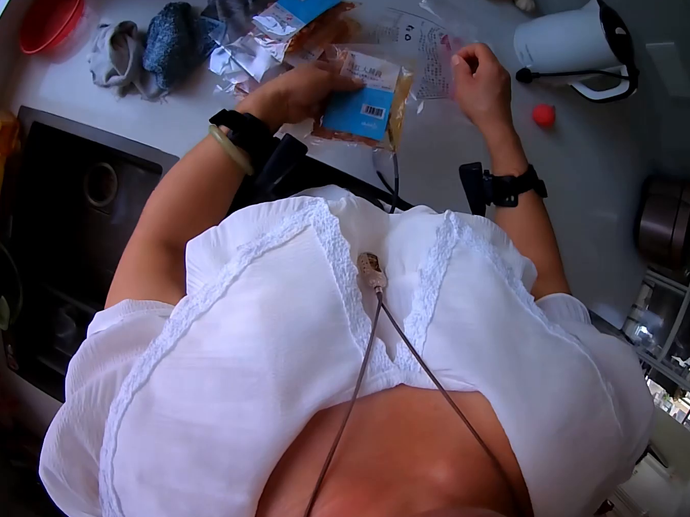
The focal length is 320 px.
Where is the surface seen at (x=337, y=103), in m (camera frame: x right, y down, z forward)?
(-0.010, -0.196, 0.364)

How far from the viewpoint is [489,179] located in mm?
357

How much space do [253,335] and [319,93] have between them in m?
0.286

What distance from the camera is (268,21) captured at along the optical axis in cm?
35.7

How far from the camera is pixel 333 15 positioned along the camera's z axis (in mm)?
361

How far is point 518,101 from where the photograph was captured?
53.3 cm

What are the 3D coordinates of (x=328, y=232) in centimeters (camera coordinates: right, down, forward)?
(-1.0, -1.5, 18.2)

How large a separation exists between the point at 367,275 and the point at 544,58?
0.596 m

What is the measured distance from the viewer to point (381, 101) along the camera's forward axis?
1.174 ft

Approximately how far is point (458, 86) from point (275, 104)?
0.211 meters

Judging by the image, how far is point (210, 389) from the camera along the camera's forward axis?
129 mm

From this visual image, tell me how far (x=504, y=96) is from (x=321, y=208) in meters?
0.276

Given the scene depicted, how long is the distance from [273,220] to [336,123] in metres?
0.225

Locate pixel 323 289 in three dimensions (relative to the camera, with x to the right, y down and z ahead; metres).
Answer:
(-0.012, 0.017, 0.172)

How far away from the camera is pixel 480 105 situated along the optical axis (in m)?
0.303

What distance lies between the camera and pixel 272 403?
128 millimetres

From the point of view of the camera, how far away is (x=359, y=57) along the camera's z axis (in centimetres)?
35.3

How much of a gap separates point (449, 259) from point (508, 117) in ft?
0.773
